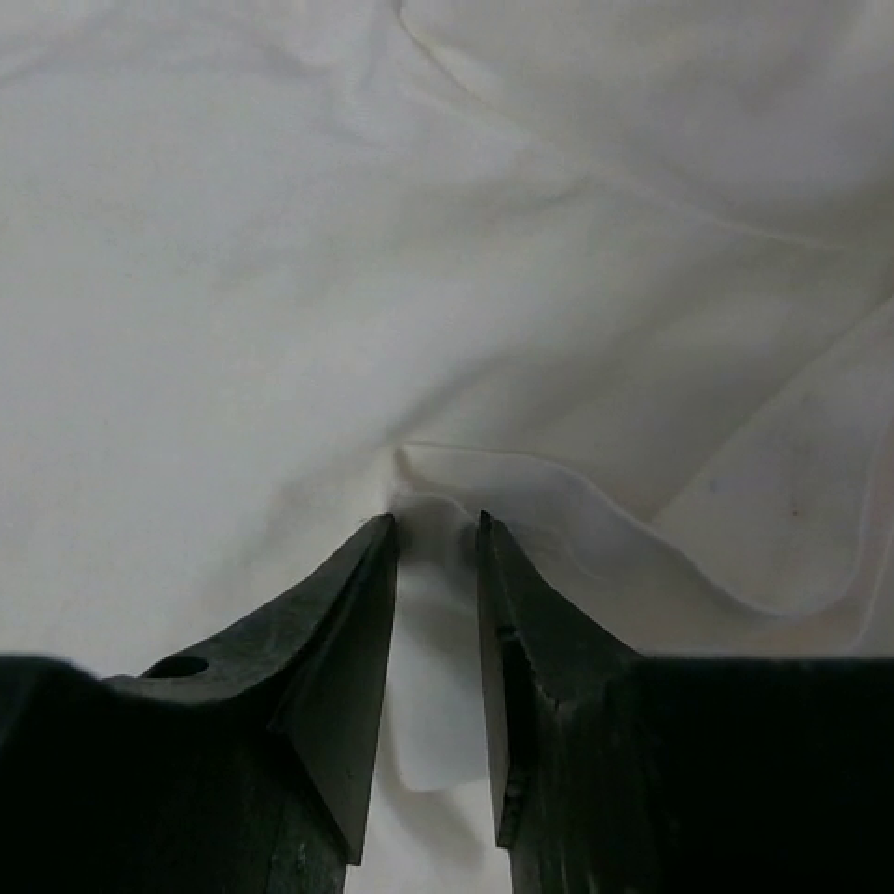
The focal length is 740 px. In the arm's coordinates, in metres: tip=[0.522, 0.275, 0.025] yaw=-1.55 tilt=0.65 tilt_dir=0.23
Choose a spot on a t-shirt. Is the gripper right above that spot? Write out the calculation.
T-shirt: pixel (185, 280)
Going straight down, the gripper lands at: (434, 534)
Offset right in the image ≈ -0.049 m
Offset up in the image ≈ 0.050 m
Image right, in the arm's axes = (cos(yaw), sin(yaw)) = (cos(-1.55), sin(-1.55)) = (0.021, -1.000)
Image up, in the arm's axes = (-sin(yaw), cos(yaw)) = (1.000, 0.021)
Move = offset right × image right + offset up × image up = -0.049 × (0.021, -1.000) + 0.050 × (1.000, 0.021) = (0.049, 0.050) m
Target = tip + move = (0.522, 0.275) + (0.049, 0.050) = (0.571, 0.325) m
Distance to move = √(0.049² + 0.050²) = 0.070 m
Lined up (within 0.02 m)? 0.070 ≥ 0.02, so no
